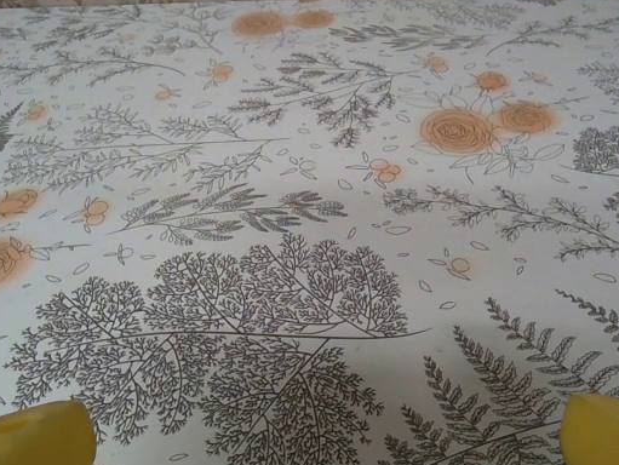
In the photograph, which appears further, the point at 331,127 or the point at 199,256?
the point at 331,127

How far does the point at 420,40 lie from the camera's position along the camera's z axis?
12.83 inches

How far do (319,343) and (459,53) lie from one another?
228 millimetres

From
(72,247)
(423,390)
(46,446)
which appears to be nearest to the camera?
(46,446)

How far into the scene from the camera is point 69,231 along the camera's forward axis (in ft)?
0.747

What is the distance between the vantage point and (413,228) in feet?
0.706

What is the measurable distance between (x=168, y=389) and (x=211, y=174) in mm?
115

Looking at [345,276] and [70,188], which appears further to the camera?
[70,188]

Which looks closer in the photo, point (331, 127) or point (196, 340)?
point (196, 340)

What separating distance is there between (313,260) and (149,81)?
18.6 centimetres

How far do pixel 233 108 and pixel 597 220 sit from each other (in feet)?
0.670

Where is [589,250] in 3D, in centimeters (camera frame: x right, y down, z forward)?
(12.2, 0.8, 20.1)

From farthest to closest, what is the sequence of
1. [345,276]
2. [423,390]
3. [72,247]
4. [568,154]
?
1. [568,154]
2. [72,247]
3. [345,276]
4. [423,390]

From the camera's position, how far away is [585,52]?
0.304m

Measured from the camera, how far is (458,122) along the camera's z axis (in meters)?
0.264

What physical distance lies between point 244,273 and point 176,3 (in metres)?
0.285

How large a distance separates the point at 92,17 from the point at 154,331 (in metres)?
0.304

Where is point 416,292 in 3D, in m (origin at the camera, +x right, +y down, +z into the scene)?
(0.044, 0.025, 0.193)

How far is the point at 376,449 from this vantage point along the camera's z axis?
15.4 cm

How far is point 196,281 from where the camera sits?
204mm

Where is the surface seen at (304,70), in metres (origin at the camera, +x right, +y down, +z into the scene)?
(-0.003, -0.105, 0.309)

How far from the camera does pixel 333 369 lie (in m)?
0.173

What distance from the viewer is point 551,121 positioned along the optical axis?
259 mm
